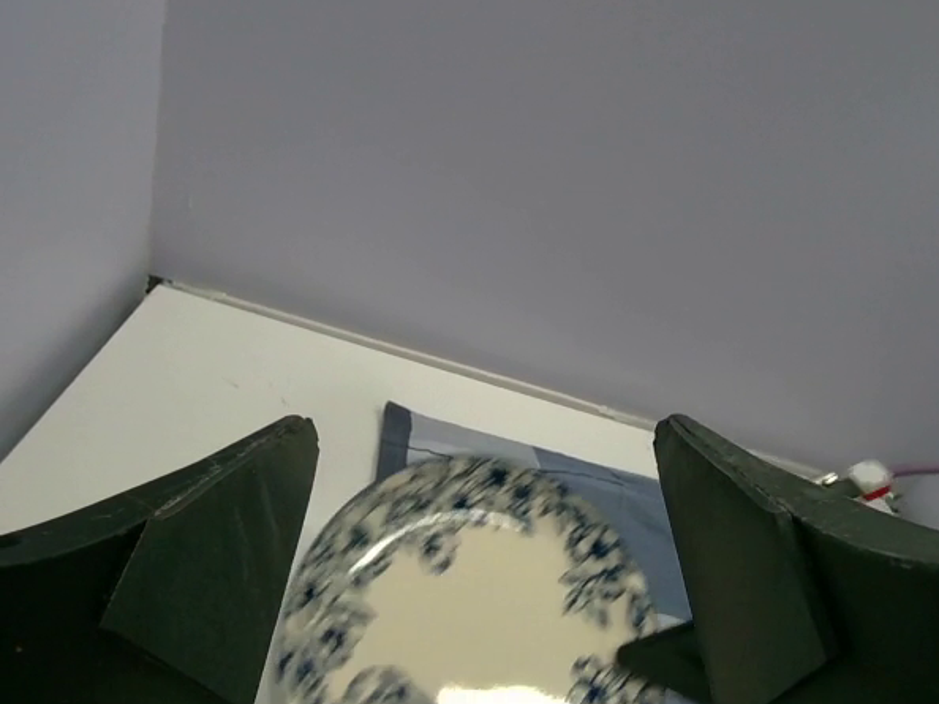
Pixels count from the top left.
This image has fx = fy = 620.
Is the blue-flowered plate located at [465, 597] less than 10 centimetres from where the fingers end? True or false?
false
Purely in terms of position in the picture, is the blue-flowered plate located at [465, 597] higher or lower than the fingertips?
lower
